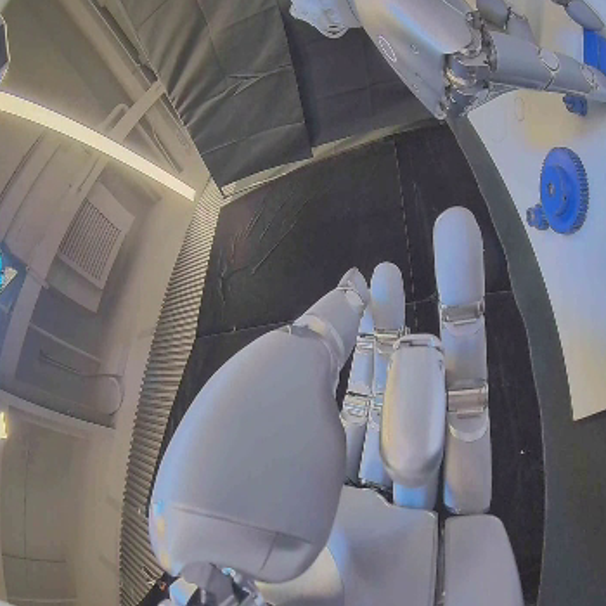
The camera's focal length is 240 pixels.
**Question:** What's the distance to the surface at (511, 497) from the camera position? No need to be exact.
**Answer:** 0.36 m

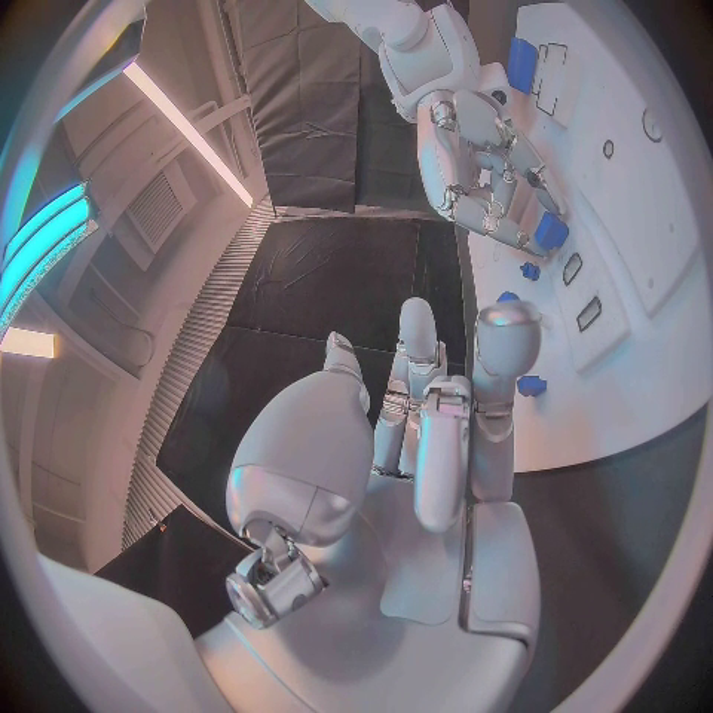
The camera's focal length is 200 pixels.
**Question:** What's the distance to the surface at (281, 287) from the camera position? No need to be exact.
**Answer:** 1.08 m

